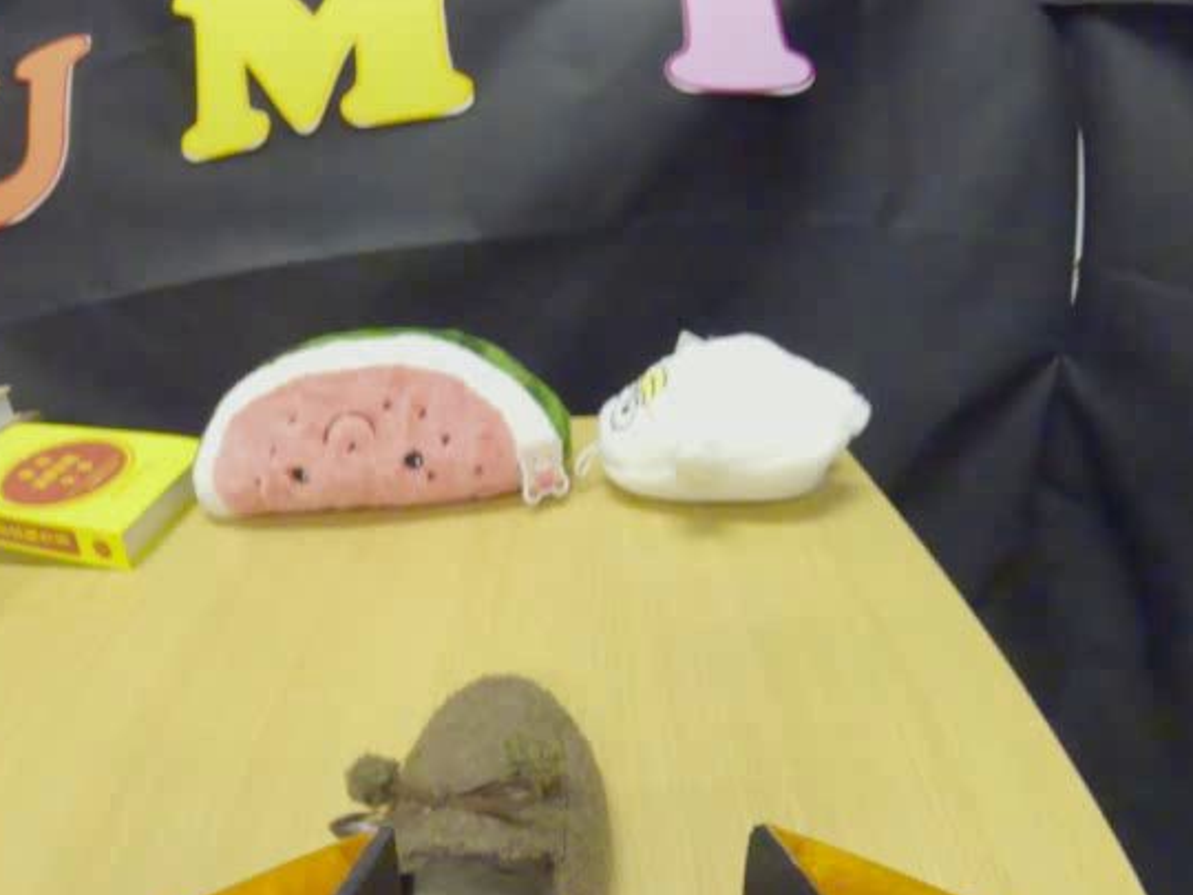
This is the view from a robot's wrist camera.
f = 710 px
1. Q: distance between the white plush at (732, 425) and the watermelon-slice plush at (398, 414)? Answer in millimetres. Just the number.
240
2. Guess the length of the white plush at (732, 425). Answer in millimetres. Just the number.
200
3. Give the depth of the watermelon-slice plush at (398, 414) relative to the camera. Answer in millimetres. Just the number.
505
